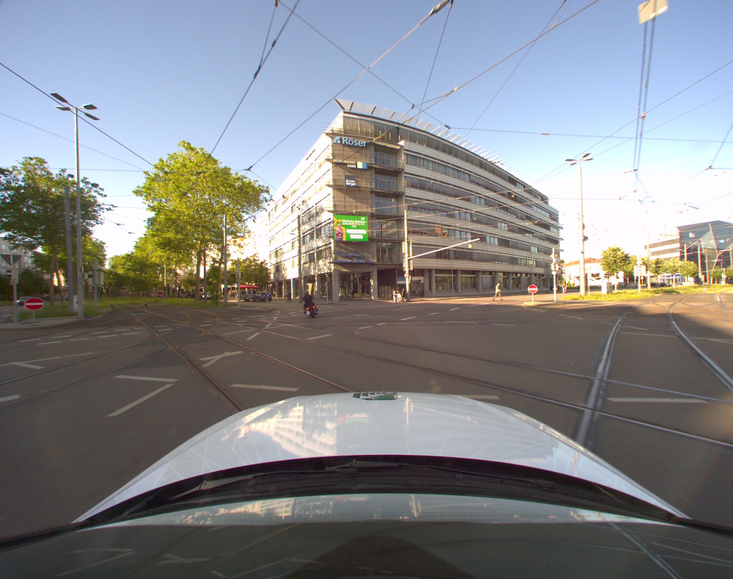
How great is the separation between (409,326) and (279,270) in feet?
175

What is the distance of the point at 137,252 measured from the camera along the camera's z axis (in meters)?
54.2

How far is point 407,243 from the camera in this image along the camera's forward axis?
3517 centimetres

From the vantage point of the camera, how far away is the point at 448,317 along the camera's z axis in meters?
13.3

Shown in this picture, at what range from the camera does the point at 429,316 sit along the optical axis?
13723 millimetres

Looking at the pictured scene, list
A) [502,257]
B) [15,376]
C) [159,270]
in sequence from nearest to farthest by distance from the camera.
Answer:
[15,376] < [502,257] < [159,270]

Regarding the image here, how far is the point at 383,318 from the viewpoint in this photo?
44.3 feet

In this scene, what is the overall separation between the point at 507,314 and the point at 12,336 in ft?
67.8

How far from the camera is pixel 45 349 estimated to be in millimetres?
7505

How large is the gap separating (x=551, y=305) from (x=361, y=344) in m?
17.8

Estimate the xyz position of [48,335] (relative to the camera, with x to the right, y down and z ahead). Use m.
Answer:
(-12.16, 1.78, 10.32)

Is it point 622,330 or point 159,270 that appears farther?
point 159,270

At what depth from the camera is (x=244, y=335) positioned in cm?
917

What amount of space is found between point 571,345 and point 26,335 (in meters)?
18.5

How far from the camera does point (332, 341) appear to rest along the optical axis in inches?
300

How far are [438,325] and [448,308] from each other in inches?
330

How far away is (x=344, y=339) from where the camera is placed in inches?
311

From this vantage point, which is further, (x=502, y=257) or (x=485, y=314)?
(x=502, y=257)

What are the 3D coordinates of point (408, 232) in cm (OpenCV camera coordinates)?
(527, -783, 3917)

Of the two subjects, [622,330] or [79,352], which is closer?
[79,352]

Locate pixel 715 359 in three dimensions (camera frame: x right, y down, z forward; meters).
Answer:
(6.32, 1.30, 5.04)

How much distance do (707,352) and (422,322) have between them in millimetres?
7521

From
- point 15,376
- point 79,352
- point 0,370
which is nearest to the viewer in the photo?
point 15,376
